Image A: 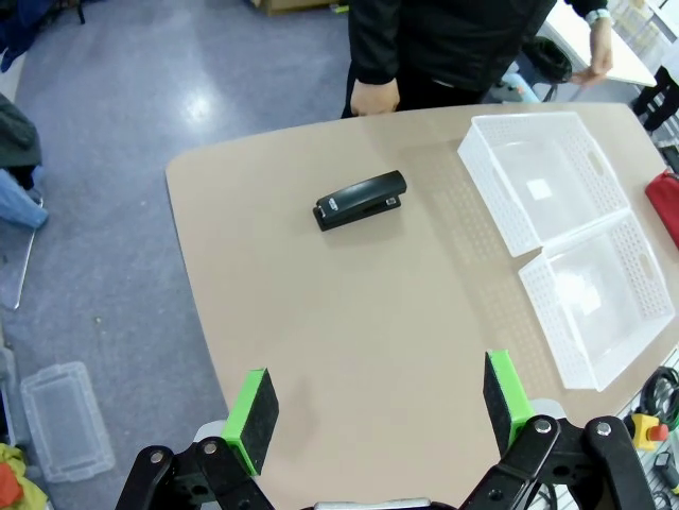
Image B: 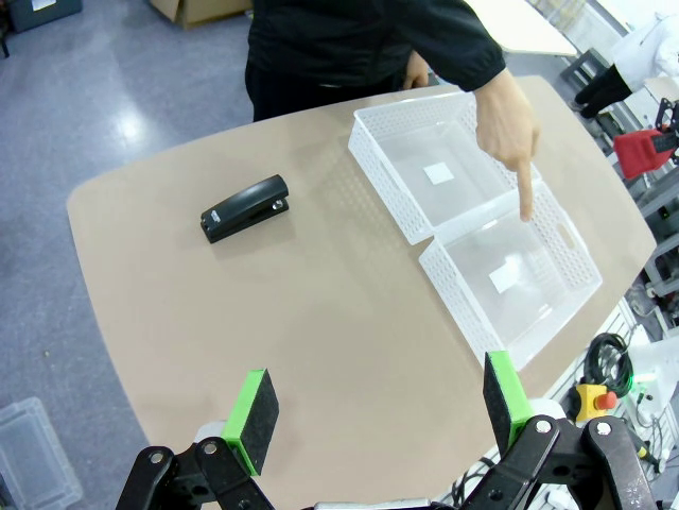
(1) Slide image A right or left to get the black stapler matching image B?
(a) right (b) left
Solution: b
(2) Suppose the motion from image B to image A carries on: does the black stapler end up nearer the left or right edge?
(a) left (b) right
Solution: b
